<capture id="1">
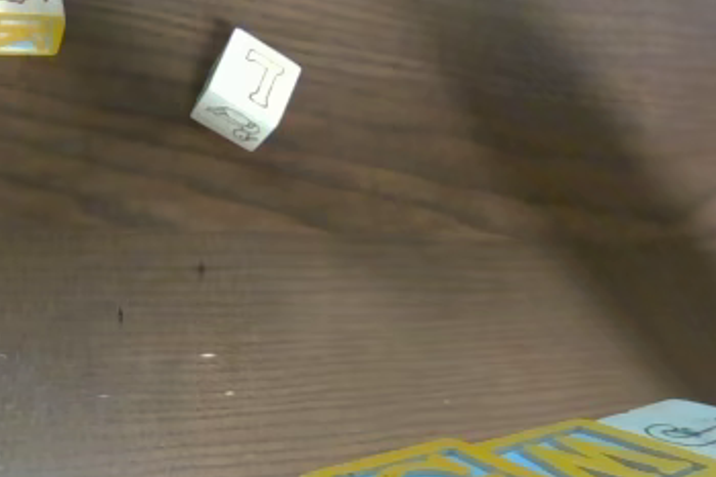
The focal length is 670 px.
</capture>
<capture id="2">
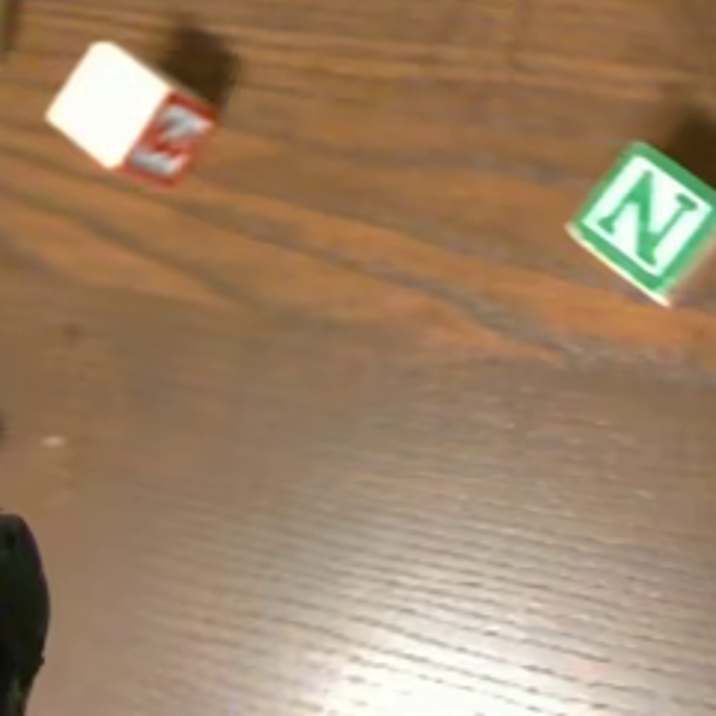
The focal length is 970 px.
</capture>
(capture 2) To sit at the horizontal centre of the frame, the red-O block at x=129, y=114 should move right.
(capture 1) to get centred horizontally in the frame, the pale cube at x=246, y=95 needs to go right.
